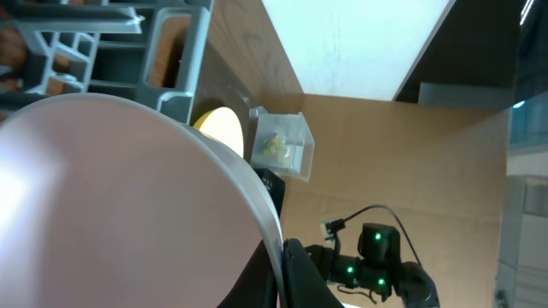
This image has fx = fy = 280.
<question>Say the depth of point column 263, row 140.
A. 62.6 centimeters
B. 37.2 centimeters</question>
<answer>A</answer>
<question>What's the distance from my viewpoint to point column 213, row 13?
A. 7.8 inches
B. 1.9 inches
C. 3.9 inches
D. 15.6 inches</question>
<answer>D</answer>
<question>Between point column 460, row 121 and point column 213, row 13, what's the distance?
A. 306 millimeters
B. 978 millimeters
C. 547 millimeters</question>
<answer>B</answer>
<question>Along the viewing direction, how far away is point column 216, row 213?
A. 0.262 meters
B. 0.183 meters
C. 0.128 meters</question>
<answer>C</answer>
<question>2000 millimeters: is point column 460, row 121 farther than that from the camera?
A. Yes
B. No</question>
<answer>B</answer>
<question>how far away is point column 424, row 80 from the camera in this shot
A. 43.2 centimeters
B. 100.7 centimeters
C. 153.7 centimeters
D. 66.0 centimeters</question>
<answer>B</answer>
